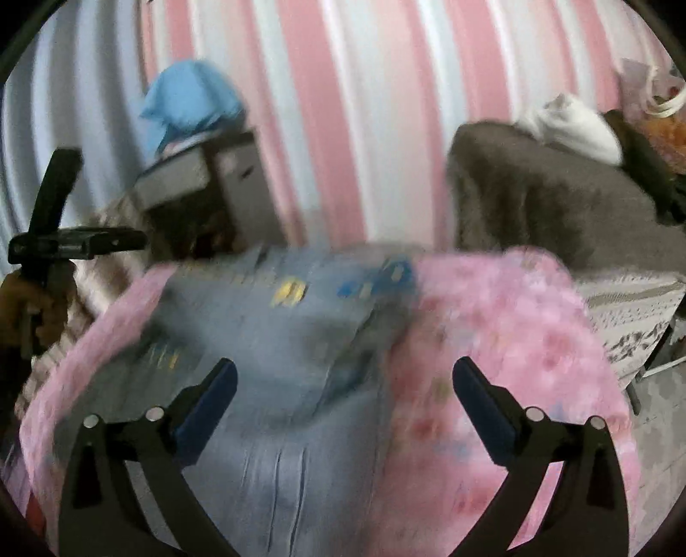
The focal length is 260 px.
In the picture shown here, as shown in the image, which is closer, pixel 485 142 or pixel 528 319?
pixel 528 319

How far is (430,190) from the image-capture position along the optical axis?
796 millimetres

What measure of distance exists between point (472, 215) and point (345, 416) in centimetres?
61.9

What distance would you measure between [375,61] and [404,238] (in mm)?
622

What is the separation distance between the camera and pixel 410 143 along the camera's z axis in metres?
0.722

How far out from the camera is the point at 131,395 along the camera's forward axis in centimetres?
25.7

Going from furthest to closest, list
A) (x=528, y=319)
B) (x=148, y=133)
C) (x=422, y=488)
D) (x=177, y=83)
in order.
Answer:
(x=148, y=133)
(x=177, y=83)
(x=528, y=319)
(x=422, y=488)

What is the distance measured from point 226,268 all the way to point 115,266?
0.616 metres

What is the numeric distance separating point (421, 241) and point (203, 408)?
0.924 metres

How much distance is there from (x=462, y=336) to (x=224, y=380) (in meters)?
0.258

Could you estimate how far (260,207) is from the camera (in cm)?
86.7

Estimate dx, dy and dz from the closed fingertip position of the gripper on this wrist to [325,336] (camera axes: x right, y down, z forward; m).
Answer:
(-0.021, 0.025, 0.164)

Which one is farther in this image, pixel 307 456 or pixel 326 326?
pixel 326 326

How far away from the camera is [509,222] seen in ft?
1.229

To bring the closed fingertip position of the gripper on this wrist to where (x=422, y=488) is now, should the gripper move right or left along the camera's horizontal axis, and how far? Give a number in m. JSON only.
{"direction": "right", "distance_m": 0.059}

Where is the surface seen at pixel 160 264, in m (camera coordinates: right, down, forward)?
(-0.735, -0.071, 0.884)

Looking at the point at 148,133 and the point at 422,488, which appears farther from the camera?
the point at 148,133

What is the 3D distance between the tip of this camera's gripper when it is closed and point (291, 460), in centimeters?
11.1

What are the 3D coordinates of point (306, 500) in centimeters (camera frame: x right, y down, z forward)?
(-2.6, 15.2, 13.6)

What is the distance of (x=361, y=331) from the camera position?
26.9 cm

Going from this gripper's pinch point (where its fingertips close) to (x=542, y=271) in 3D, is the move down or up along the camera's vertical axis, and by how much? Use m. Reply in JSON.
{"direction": "up", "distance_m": 0.053}

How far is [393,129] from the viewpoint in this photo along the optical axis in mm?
708

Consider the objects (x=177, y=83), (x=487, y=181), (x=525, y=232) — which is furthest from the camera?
(x=177, y=83)

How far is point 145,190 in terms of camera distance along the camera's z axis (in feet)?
2.121

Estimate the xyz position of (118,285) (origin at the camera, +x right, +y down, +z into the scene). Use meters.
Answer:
(-0.789, 0.012, 0.683)

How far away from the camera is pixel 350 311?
306 millimetres

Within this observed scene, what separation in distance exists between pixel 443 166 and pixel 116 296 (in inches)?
45.82
